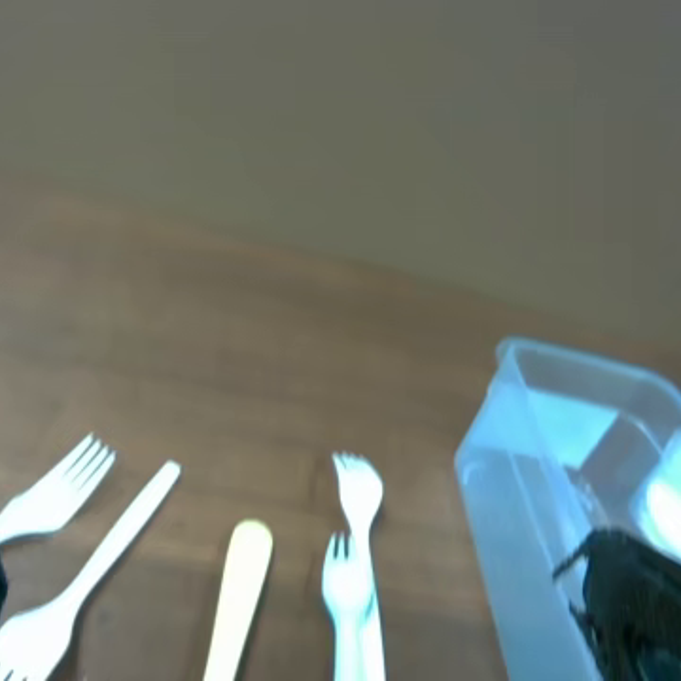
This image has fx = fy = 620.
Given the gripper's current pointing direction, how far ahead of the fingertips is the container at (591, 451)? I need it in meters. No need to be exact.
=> about 0.29 meters
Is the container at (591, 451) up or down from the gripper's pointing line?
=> down
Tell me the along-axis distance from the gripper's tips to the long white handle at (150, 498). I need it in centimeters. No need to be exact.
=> about 20 centimeters
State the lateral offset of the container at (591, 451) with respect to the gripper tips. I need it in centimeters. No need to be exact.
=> right 21 centimeters
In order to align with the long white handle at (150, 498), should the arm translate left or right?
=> left
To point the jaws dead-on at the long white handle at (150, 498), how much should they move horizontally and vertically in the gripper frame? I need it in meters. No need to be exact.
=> left 0.08 meters and down 0.15 meters
